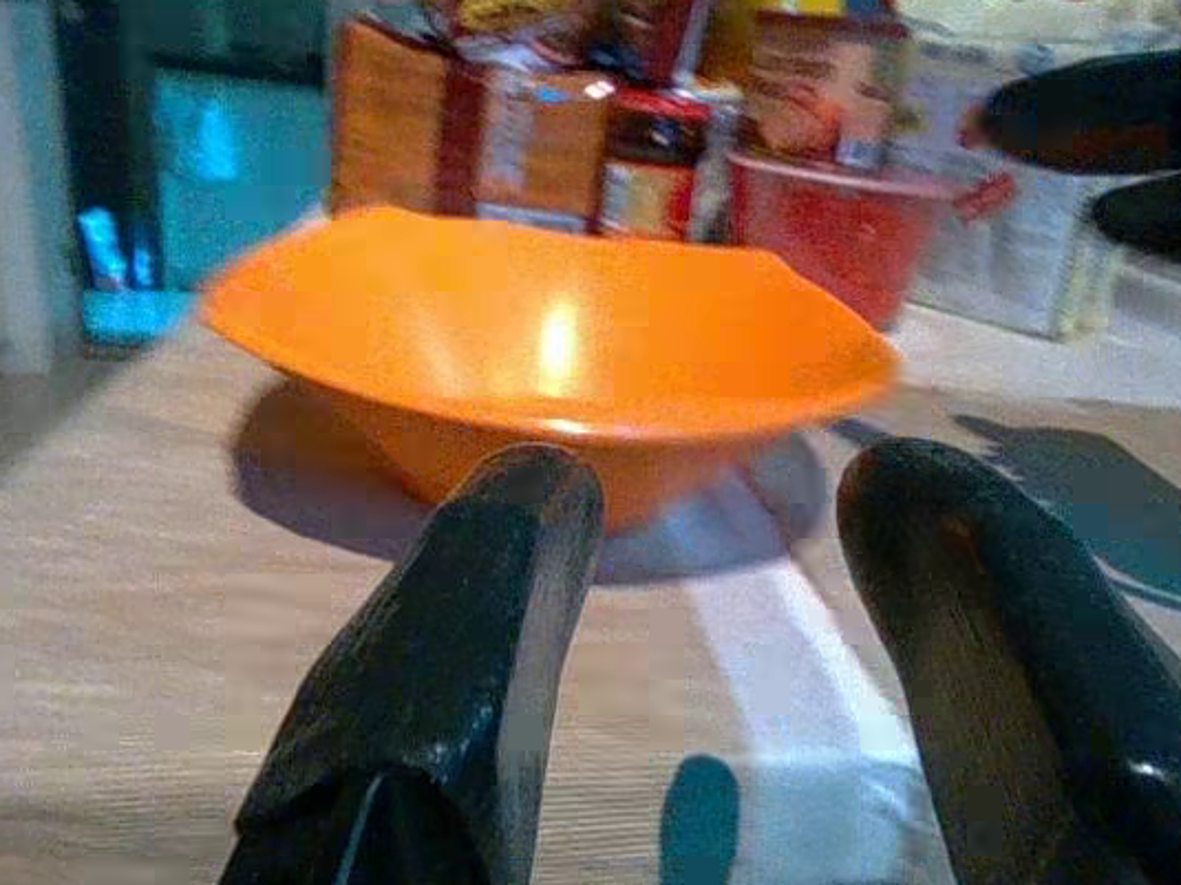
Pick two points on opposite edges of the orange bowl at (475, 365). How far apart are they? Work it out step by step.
Physical size ≈ 13.1 cm
Edges: (225, 336), (850, 409)
Size in pixels = √((850 - 225)² + (409 - 336)²) = 629 px
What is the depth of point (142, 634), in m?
0.16
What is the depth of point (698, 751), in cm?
15.9
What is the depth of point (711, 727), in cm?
16.4
